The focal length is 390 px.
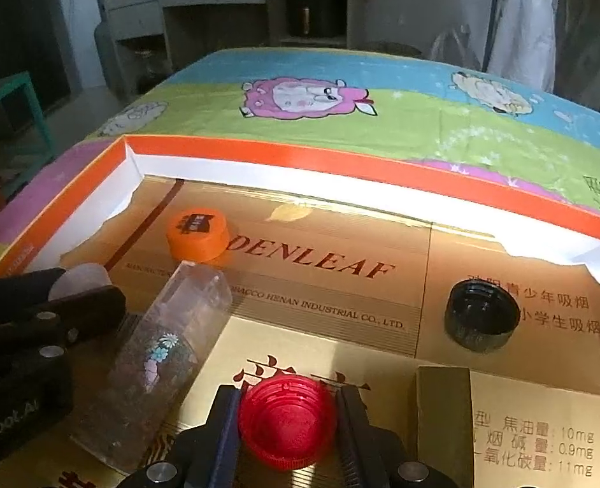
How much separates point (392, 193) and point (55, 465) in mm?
195

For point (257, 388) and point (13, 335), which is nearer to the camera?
point (13, 335)

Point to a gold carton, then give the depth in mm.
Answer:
[521,432], 112 mm

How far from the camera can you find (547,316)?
0.150 m

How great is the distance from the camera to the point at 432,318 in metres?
0.153

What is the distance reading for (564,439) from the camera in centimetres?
10.7

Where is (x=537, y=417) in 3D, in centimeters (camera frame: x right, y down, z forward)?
(8.9, 6.1, 11.5)

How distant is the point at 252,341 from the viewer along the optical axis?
0.478 feet

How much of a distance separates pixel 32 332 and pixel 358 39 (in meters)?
1.763

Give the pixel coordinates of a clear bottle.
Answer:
(165,350)

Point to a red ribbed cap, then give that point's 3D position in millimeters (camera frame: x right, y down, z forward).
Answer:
(287, 423), at (-4, 54, 110)

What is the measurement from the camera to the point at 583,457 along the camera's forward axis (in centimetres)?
10.1

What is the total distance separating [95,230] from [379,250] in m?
0.159

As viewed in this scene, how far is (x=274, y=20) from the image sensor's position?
144.8 centimetres

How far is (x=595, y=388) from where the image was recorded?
12.0cm

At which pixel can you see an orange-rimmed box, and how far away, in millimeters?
(381, 165), 189 millimeters

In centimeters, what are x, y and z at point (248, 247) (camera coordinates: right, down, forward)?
(-2.5, 0.2, 18.8)

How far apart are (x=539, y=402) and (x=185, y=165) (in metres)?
0.218

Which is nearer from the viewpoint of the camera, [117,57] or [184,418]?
[184,418]

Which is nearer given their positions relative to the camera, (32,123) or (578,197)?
(578,197)

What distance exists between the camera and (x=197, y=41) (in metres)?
1.675

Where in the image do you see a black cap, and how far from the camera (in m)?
(481, 316), 0.139 m
